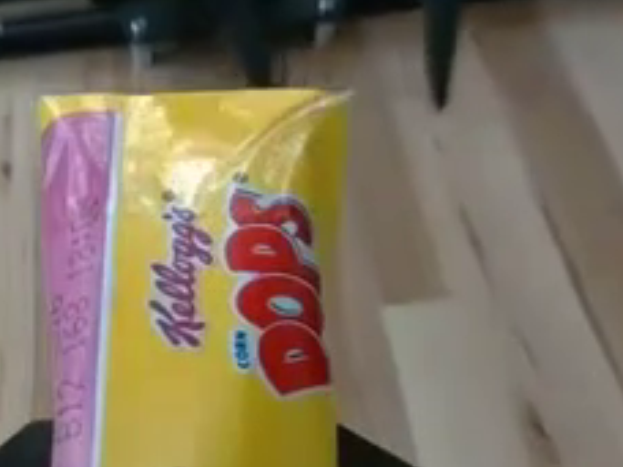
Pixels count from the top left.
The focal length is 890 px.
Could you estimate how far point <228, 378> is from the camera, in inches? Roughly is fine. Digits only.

3

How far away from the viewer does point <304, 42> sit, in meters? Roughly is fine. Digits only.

0.54

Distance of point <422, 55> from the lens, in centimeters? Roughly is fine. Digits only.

54

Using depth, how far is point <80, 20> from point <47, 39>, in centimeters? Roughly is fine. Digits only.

2

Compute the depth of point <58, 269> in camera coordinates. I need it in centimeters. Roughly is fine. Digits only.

10

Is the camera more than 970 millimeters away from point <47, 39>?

No

